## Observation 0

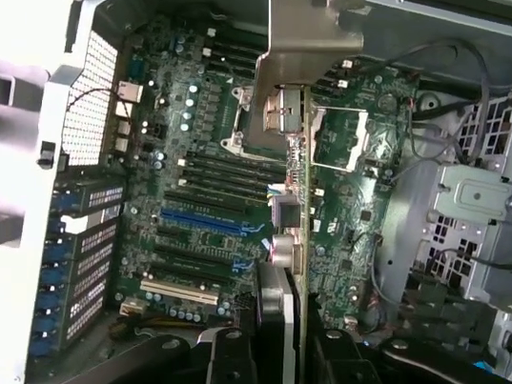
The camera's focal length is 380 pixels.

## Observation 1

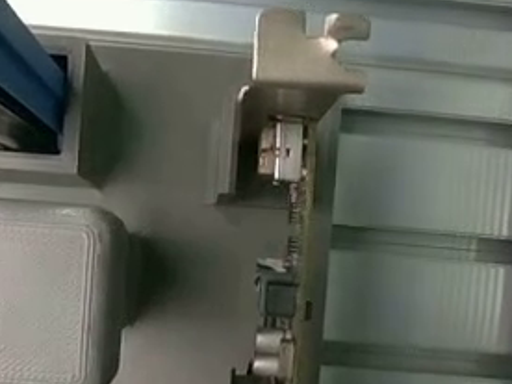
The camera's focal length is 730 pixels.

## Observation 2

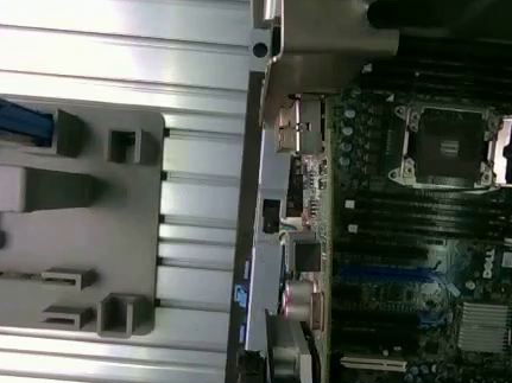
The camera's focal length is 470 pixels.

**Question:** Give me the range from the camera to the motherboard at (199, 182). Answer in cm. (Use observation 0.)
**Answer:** Around 40.8 cm.

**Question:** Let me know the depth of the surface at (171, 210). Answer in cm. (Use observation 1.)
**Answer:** Looks like 24.3 cm.

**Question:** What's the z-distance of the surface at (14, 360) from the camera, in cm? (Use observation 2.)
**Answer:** It's roughly 43.9 cm from the lens.

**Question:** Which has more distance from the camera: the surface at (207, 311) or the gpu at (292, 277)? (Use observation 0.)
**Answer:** The farther one is the surface at (207, 311).

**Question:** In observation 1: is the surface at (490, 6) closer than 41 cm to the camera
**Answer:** Yep.

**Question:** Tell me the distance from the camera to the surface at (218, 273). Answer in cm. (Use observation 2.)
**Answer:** Close to 43.8 cm.

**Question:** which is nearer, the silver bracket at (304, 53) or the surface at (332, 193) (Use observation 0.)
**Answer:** The nearer one is the silver bracket at (304, 53).

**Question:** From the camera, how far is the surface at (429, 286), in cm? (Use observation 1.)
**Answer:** It's roughly 25.2 cm from the lens.

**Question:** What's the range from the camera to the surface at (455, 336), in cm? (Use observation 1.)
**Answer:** Estimated at 25.1 cm.

